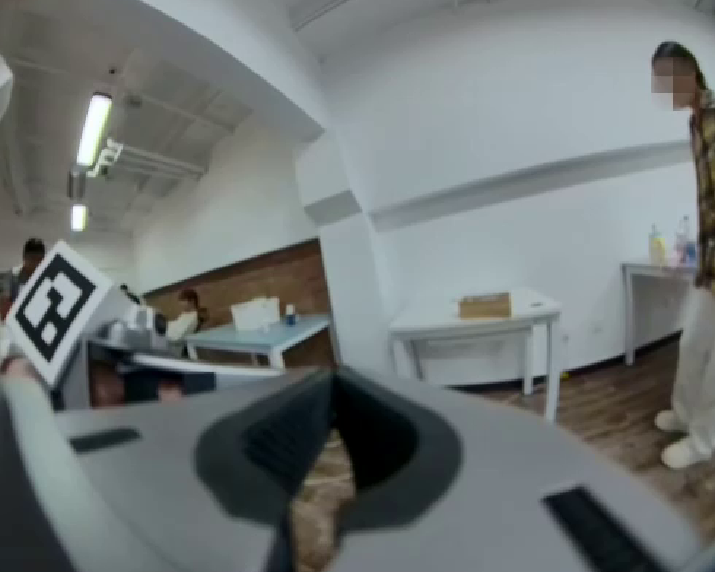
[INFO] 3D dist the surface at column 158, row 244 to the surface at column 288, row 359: 346 cm
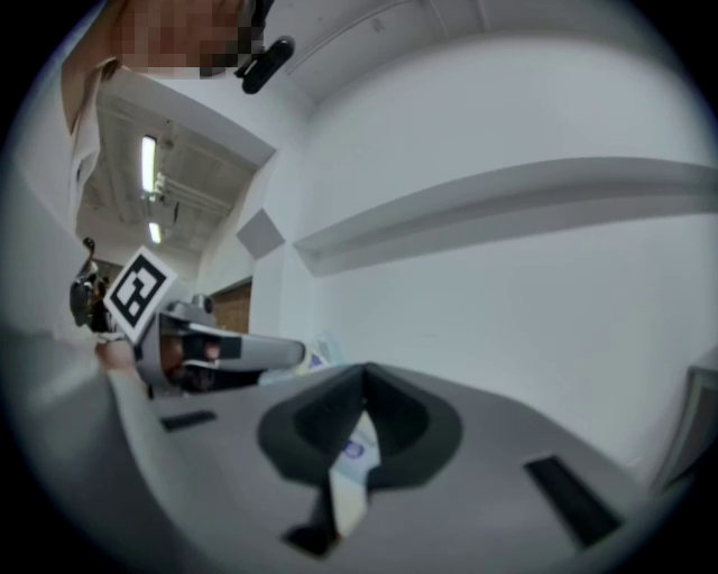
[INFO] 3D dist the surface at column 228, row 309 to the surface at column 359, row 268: 201 cm
